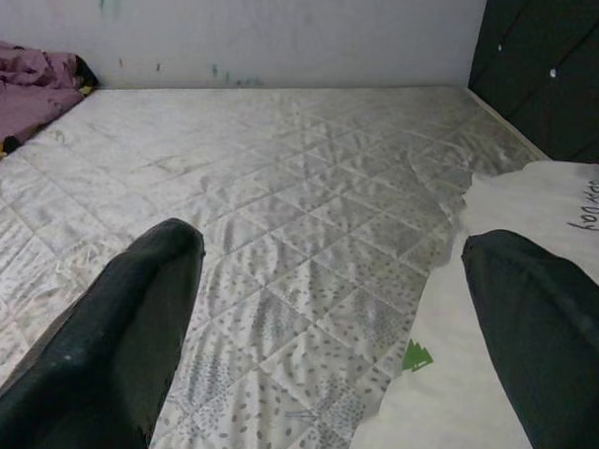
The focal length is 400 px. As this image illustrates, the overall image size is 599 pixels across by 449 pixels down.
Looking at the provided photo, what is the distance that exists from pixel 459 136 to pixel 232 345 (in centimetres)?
79.5

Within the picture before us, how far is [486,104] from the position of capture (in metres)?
1.17

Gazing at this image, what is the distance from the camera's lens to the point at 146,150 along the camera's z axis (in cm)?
96.9

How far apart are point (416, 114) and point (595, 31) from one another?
1.422ft

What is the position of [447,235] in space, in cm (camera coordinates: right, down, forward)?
(25.9, 2.0, 70.3)

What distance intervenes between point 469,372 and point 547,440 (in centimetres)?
30.7

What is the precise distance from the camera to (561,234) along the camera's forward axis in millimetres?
445

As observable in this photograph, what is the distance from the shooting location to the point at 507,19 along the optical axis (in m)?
1.07

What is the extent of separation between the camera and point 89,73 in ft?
4.22

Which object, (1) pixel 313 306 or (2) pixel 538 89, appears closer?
(1) pixel 313 306

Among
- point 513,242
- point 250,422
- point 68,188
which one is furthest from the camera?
point 68,188

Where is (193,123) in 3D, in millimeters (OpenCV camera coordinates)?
(-288, -273, 1097)

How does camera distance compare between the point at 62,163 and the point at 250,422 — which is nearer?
the point at 250,422

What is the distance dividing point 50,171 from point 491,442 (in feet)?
3.15

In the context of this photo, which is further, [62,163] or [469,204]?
[62,163]

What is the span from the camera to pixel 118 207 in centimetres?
77.7

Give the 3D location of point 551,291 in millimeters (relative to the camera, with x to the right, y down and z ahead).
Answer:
(45, 12, 71)

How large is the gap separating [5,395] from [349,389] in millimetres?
462

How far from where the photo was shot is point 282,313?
56.2 centimetres

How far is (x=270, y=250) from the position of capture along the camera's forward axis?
67.0cm

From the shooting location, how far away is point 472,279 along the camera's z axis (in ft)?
0.33

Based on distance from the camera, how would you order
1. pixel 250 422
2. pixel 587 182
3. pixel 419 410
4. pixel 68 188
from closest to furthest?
pixel 419 410 < pixel 250 422 < pixel 587 182 < pixel 68 188

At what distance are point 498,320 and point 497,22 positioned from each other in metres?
1.29
